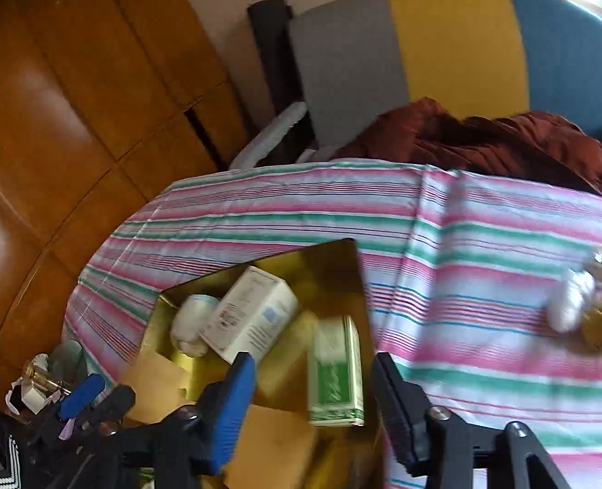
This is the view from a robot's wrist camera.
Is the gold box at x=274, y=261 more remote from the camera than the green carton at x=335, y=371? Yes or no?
Yes
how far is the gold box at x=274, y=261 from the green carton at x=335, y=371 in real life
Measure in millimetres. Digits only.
155
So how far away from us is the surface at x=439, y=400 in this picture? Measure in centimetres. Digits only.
18.4
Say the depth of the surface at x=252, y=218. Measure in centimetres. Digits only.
47.9
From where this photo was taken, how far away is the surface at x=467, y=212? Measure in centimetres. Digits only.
31.2
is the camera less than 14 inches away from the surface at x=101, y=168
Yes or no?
No
